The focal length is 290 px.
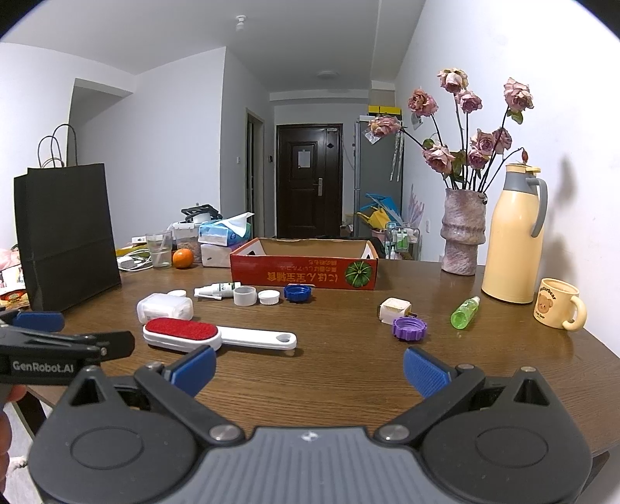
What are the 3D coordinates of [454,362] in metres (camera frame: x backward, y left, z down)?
(-0.349, -0.196, 0.113)

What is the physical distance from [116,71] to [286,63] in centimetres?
221.9

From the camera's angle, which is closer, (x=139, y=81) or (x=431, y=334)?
(x=431, y=334)

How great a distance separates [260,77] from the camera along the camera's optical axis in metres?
3.44

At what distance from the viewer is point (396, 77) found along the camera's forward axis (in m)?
2.95

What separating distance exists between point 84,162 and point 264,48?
2866mm

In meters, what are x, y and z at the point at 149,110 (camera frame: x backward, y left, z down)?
(-2.628, 1.944, -2.036)

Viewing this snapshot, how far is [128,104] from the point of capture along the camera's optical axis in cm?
261.6

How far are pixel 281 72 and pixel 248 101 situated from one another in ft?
2.29

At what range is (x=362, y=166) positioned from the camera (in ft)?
10.05

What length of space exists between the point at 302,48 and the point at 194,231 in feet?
10.27

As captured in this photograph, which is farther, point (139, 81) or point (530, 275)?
point (139, 81)

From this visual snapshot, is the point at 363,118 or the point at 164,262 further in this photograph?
the point at 363,118

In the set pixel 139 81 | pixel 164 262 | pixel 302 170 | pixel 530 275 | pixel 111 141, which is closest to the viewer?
pixel 530 275

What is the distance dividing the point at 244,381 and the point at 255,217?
4.09 meters

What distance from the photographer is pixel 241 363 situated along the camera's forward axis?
14.00 inches

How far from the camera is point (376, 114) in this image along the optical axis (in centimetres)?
297.4

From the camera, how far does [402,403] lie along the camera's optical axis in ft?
0.93

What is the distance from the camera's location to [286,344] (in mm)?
369

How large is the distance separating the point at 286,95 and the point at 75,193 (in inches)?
184.31

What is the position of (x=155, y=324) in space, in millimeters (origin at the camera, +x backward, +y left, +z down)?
(-386, 234, 67)

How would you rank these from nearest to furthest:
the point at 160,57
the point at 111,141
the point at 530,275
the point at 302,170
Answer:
the point at 530,275
the point at 160,57
the point at 111,141
the point at 302,170

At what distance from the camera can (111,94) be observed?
243.1cm
